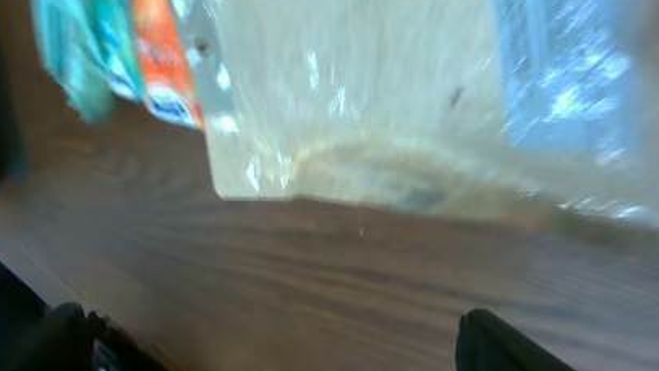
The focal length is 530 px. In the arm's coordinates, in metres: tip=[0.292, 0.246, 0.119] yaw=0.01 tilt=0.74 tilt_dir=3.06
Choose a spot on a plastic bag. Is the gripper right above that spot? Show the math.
Plastic bag: at (507, 39)
Spot straight below the gripper: (522, 156)
Gap right in the picture ≈ -0.009 m
Gap up in the picture ≈ 0.038 m
Picture right, in the arm's axes = (cos(yaw), sin(yaw)) = (cos(0.01), sin(0.01)) = (1.000, 0.010)
Picture up, in the arm's axes = (-sin(yaw), cos(yaw)) = (-0.010, 1.000)
Move = gap right × picture right + gap up × picture up = -0.009 × (1.000, 0.010) + 0.038 × (-0.010, 1.000) = (-0.009, 0.038) m
New position = tip + move = (0.292, 0.246) + (-0.009, 0.038) = (0.283, 0.284) m
Length of the move = √((-0.009)² + 0.038²) = 0.039 m
Lined up (within 0.02 m)? 0.039 ≥ 0.02, so no
